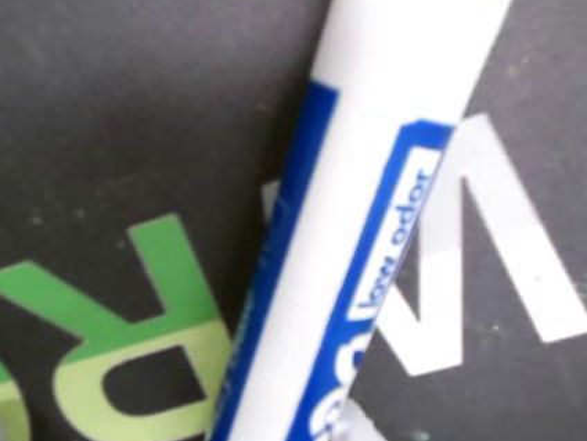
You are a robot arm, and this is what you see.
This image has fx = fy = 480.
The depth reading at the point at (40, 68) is 6.4cm.
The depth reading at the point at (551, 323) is 7.7cm.
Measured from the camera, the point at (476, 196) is 7.0cm away.
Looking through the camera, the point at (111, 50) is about 6.3cm away.
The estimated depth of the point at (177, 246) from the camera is 7.4cm.
